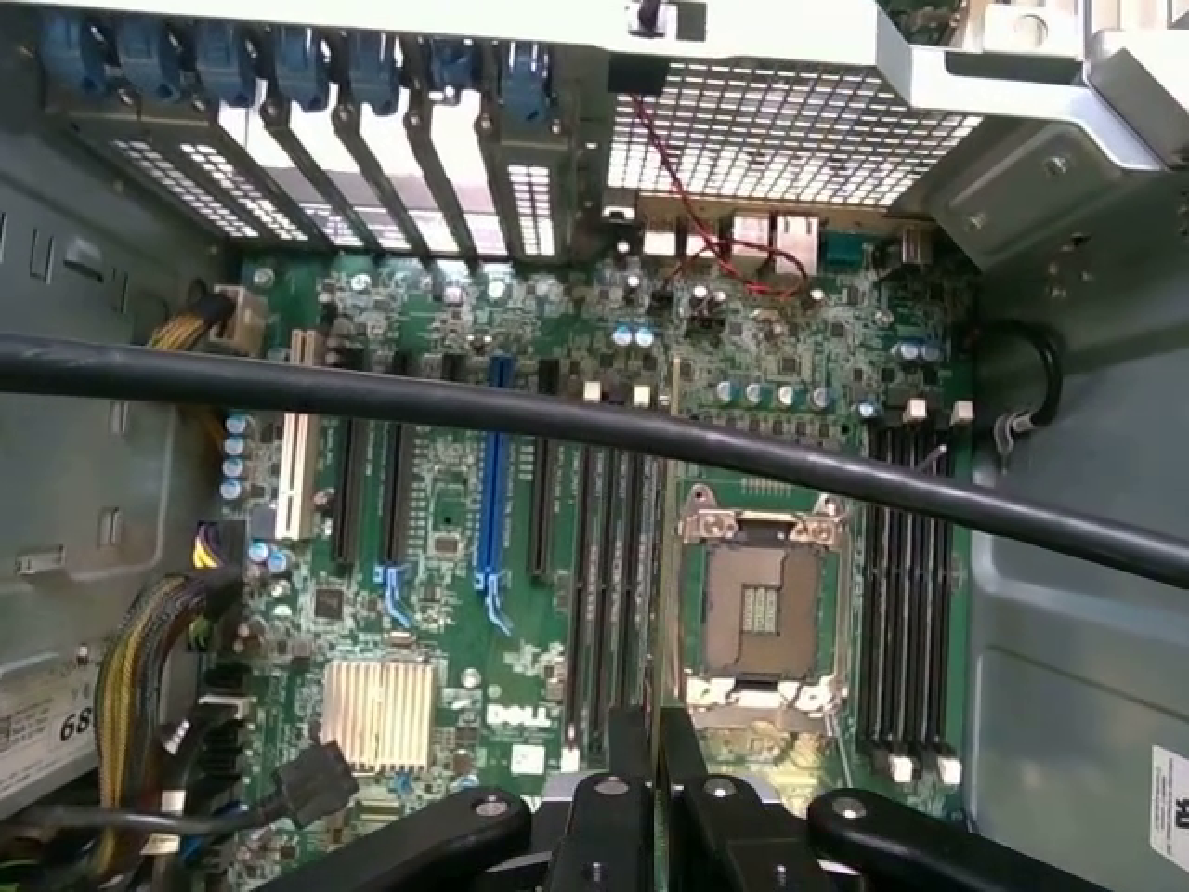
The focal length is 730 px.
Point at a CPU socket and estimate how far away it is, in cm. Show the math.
Pixel: (758, 604)
Edge pixels: (765, 511), (765, 721)
Size in the image = 721 - 511 = 210 px
Physical size: about 8.7 cm
Distance from the camera = focal length * physical size / size in the image = 730 * 8.7 / 210 = 30.2 cm
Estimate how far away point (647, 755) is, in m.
0.13
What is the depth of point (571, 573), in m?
0.31
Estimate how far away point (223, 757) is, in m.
0.29
